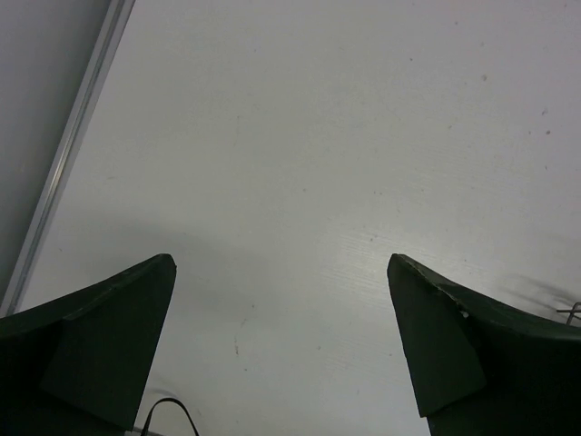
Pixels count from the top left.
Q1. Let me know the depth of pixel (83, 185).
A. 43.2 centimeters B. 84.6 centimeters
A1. A. 43.2 centimeters

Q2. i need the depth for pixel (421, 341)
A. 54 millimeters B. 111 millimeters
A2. B. 111 millimeters

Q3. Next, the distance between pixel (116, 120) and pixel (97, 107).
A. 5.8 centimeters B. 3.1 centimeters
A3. B. 3.1 centimeters

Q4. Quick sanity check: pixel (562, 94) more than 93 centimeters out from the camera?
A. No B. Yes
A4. A. No

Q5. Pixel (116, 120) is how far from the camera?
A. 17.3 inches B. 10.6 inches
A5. A. 17.3 inches

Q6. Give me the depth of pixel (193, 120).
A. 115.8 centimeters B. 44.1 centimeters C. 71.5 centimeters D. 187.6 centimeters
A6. B. 44.1 centimeters

